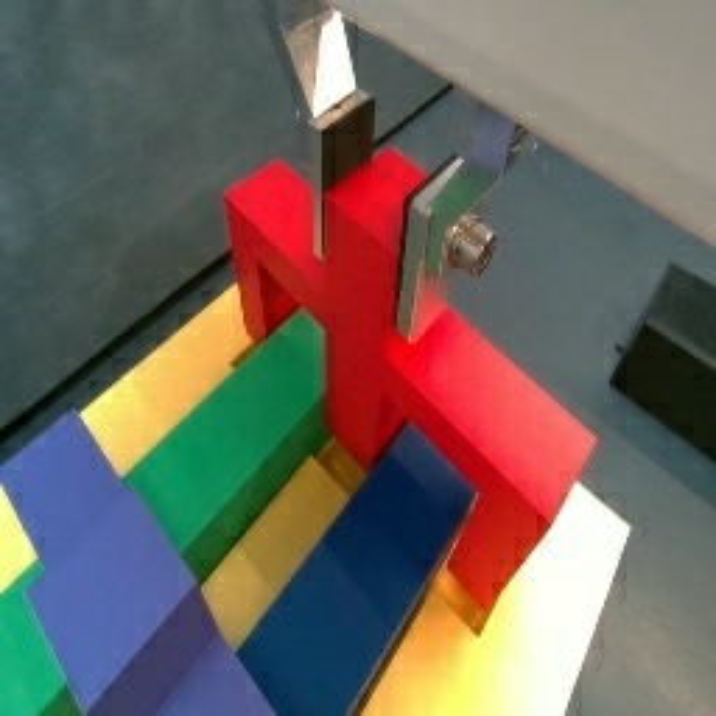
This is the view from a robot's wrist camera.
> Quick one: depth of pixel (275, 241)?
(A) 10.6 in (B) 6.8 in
(B) 6.8 in
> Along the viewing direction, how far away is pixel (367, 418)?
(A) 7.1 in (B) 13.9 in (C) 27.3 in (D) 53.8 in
(A) 7.1 in
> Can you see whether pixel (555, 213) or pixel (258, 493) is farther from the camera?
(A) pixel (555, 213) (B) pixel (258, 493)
(A) pixel (555, 213)
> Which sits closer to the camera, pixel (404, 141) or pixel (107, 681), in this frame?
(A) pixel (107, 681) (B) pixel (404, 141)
(A) pixel (107, 681)
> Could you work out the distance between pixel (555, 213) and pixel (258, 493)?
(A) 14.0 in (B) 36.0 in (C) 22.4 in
(A) 14.0 in
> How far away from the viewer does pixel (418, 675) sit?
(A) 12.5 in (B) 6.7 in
(B) 6.7 in
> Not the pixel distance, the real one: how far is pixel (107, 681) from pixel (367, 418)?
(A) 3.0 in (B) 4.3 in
(B) 4.3 in
